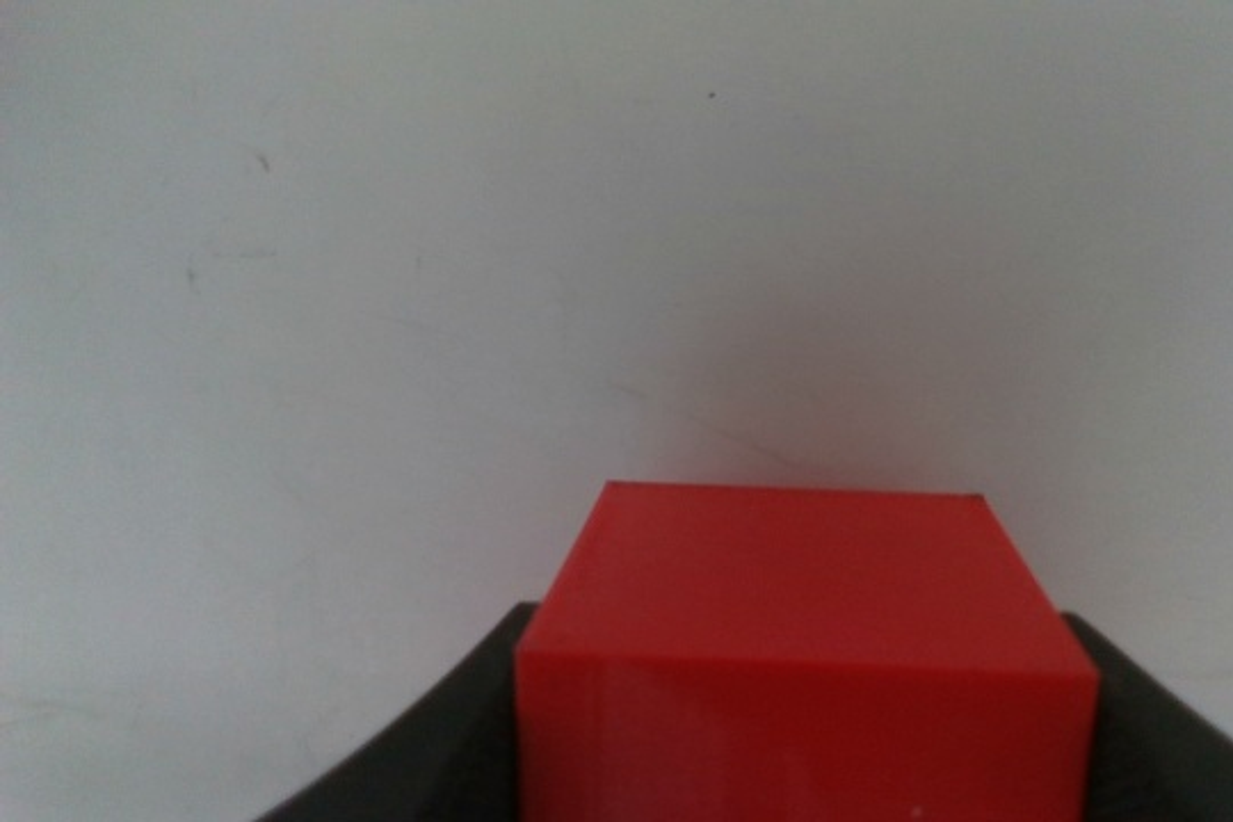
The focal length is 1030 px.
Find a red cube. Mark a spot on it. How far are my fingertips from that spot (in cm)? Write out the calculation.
Where the fingertips would meet: pixel (779, 694), depth ≈ 11.9 cm
Red cube: pixel (804, 661), depth ≈ 9.4 cm
Forward = object depth - fingertip depth = 9.4 - 11.9 = -2.5 cm
Right of the fingertips ≈ 0.1 cm
Down from the fingertips ≈ -1.0 cm
Distance = √(forward² + right² + down²) = √((-2.5)² + 0.1² + (-1.0)²) = 2.7 cm
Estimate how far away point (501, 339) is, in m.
0.150
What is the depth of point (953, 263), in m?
0.147
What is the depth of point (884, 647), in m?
0.098
